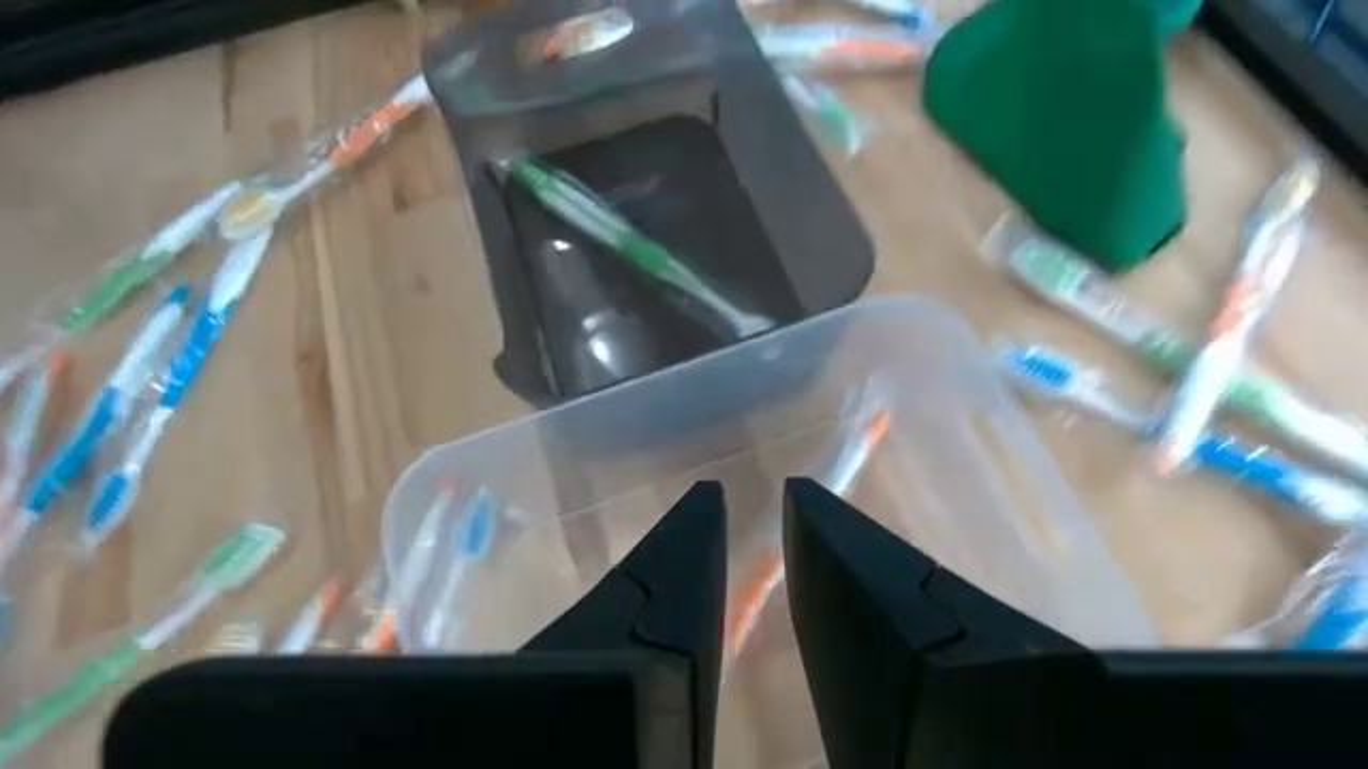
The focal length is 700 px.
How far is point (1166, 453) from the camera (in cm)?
27.6
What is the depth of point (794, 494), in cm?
9.7
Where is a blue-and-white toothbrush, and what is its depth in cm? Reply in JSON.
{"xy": [116, 492], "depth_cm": 29.8}
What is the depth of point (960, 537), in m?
0.272
